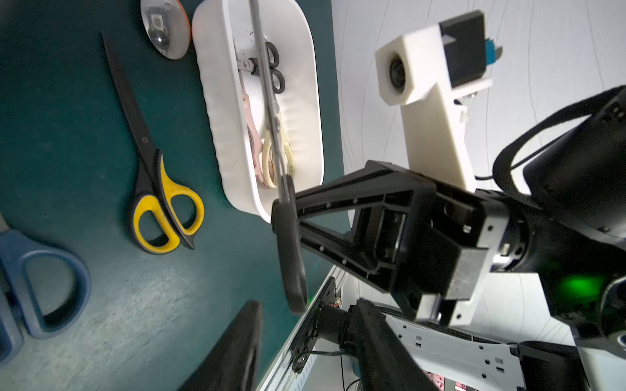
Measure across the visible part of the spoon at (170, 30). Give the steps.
Physical size ≈ 3.8 cm
Edge pixels: (145, 30), (190, 30)
Apparent size = 190 - 145 = 45 px
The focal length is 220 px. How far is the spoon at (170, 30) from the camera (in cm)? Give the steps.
Depth = focal length · physical size / apparent size = 220 · 3.8 / 45 = 18.6 cm
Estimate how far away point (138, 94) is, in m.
0.183
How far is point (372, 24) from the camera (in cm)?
52.0
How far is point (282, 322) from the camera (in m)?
0.377
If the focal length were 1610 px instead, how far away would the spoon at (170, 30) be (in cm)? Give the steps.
Depth = focal length · physical size / apparent size = 1610 · 3.8 / 45 = 136.0 cm
